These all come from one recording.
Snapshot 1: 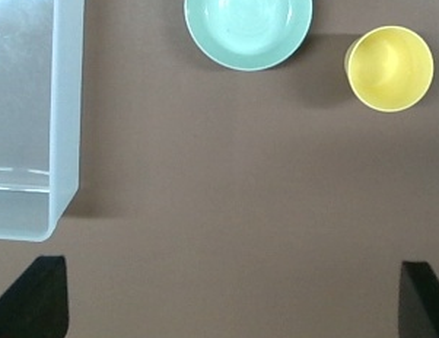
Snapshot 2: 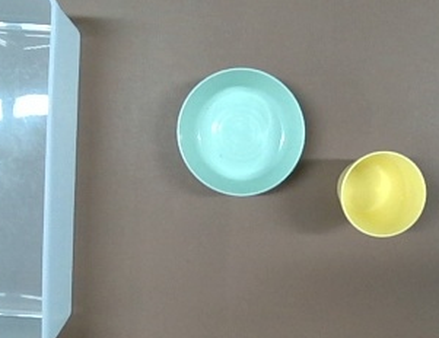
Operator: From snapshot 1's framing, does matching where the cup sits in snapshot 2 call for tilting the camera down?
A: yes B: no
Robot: B
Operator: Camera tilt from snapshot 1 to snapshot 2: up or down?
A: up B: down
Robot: A
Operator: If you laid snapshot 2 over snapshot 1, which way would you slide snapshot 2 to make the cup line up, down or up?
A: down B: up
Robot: B
